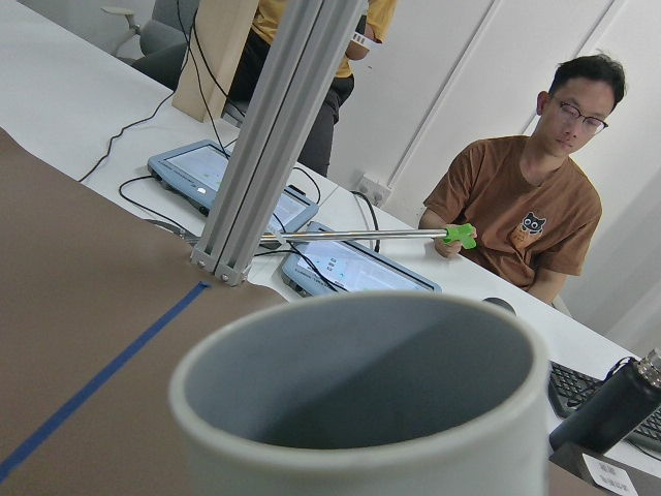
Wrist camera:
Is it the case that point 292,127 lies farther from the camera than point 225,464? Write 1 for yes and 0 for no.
1
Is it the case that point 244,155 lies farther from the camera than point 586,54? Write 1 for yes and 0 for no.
0
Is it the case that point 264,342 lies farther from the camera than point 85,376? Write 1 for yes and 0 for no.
0
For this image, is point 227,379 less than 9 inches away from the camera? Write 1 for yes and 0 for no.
1
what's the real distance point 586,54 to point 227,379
About 93.4 inches.
